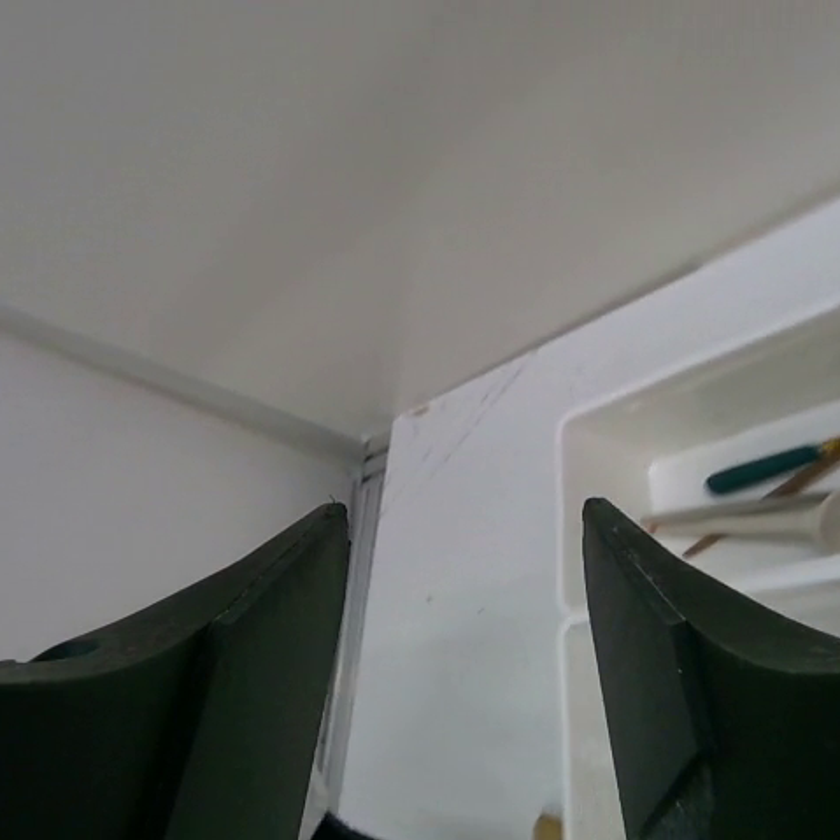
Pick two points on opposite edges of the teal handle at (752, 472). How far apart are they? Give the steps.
Physical size: about 7.7 cm
Opposite edges: (706, 488), (820, 450)
Size in pixels = sqrt((820 - 706)^2 + (488 - 450)^2) = 120 px
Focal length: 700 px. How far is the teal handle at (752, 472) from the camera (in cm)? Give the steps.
Distance = focal length * physical size / size in pixels = 700 * 7.7 / 120 = 44.9 cm
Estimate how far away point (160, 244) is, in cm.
58.0
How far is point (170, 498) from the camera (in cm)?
78.4
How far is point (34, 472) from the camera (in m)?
0.693
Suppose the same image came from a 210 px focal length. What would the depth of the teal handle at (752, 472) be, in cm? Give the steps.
Distance = focal length * physical size / size in pixels = 210 * 7.7 / 120 = 13.5 cm
